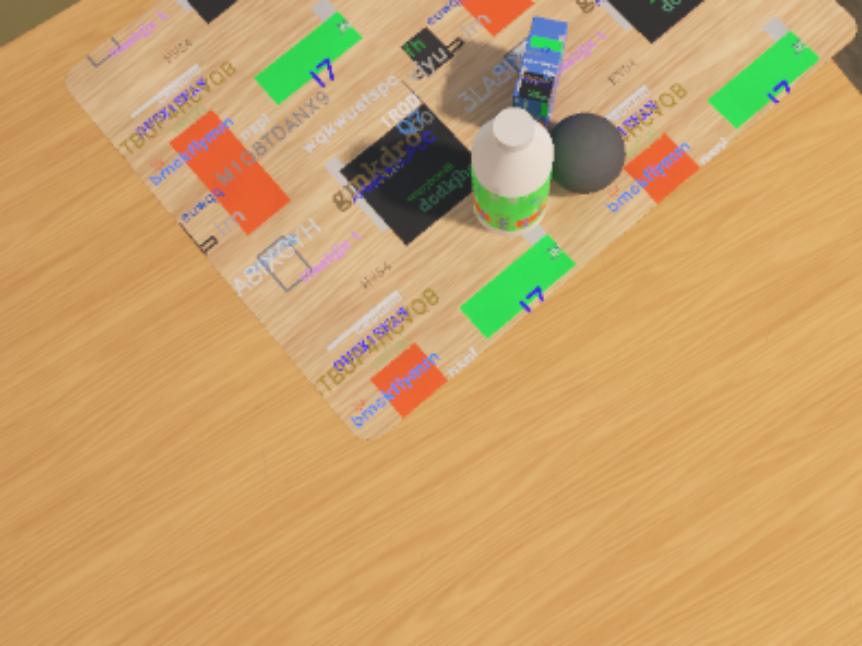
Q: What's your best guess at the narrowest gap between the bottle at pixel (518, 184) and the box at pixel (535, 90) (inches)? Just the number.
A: 1.0
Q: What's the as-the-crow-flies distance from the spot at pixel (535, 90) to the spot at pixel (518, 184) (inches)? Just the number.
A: 3.8
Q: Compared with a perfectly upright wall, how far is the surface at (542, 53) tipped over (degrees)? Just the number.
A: 90
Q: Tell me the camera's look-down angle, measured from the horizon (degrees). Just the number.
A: 76
